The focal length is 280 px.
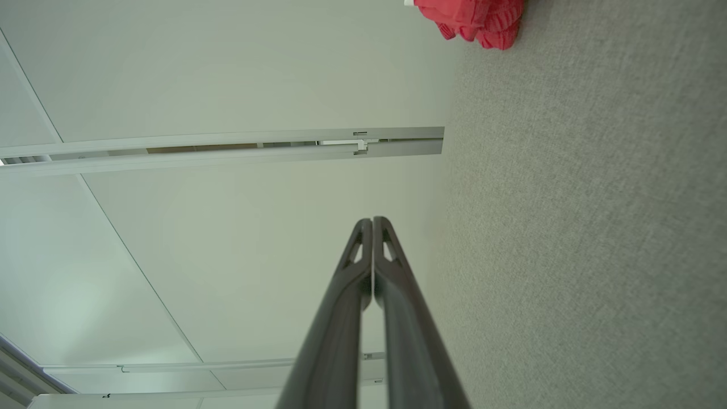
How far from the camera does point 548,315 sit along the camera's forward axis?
188 millimetres

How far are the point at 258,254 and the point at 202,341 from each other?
562 mm

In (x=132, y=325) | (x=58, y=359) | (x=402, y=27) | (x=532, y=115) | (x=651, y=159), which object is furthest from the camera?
(x=58, y=359)

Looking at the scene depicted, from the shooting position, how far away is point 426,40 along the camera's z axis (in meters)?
0.61

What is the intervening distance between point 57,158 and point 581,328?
1.10 meters

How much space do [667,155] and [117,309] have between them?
4.638 feet

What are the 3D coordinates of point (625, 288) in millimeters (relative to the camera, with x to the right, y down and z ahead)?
(132, 43, 135)

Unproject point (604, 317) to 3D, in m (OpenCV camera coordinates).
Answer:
(0.131, 0.062, 0.147)

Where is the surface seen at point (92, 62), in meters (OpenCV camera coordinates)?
(-0.607, -0.317, 0.598)

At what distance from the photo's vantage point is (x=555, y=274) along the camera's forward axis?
0.591 feet

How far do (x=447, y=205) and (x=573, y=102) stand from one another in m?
0.23

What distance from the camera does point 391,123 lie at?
710 mm

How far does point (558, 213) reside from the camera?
0.18 metres

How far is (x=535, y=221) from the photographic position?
0.20 meters

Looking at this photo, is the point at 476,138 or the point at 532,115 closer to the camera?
the point at 532,115

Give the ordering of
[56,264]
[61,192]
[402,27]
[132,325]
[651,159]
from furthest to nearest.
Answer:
1. [132,325]
2. [56,264]
3. [61,192]
4. [402,27]
5. [651,159]

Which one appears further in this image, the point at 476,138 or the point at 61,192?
the point at 61,192

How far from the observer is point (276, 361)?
4.057 ft

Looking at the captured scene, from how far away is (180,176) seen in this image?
0.74 meters

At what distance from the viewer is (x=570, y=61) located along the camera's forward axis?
0.527 feet

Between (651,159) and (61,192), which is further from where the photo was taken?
(61,192)

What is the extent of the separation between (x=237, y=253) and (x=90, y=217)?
42.8 cm

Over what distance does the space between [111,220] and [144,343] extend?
0.63 m
